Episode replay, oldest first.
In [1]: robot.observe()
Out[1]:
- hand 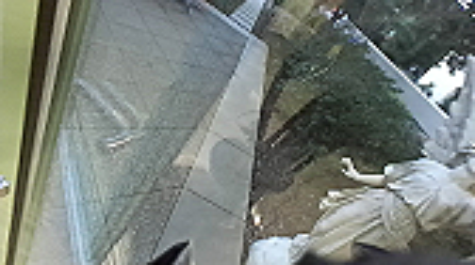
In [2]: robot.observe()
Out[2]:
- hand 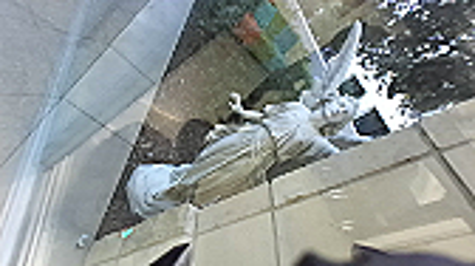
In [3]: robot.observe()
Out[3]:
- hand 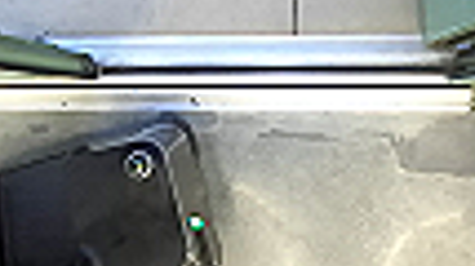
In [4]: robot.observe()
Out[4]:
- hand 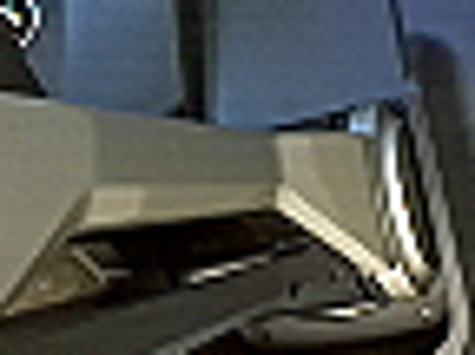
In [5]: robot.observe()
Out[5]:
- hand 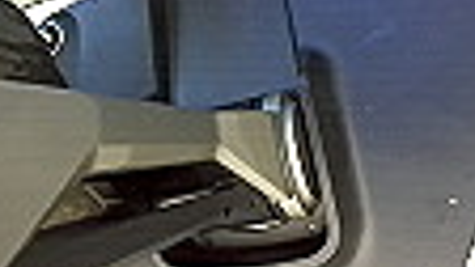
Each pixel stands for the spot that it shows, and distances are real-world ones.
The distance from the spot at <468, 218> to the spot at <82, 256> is 31.0 centimetres.
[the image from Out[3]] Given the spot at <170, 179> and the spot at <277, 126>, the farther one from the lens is the spot at <277, 126>.
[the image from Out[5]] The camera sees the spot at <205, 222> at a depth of 24.8 centimetres.
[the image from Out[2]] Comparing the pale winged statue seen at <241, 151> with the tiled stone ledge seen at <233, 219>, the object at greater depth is the pale winged statue.
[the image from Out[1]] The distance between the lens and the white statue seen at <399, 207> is 92.8 centimetres.
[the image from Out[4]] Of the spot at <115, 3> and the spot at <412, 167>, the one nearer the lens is the spot at <412, 167>.
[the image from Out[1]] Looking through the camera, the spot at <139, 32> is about 39.3 centimetres away.
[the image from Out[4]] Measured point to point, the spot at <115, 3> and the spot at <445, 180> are 34.2 centimetres apart.
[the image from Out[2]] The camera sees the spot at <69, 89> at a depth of 149.6 centimetres.
